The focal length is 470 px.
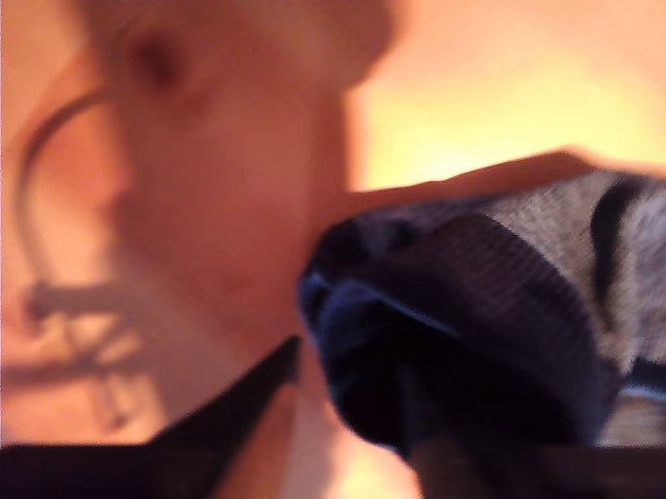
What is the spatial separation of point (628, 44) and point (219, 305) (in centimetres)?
14.2

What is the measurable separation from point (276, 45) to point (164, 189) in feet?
0.180

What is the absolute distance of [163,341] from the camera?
15.6 cm

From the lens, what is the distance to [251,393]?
96mm

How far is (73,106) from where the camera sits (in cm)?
14.3

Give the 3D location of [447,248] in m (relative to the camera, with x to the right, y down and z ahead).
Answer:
(0.025, 0.000, 0.110)

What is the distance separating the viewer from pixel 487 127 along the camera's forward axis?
137 millimetres

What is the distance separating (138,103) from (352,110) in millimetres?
64

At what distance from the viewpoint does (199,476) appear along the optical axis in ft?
0.207

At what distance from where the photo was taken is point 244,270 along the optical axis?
149 millimetres

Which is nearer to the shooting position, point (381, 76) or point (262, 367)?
point (262, 367)

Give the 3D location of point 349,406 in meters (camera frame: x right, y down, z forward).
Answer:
(0.003, 0.041, 0.123)

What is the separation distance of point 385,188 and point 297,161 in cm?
2.8

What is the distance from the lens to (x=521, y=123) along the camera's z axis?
0.136 meters

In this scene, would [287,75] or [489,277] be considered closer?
[489,277]

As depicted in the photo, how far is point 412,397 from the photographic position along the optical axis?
107 millimetres

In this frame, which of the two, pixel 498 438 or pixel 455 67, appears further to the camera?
pixel 455 67
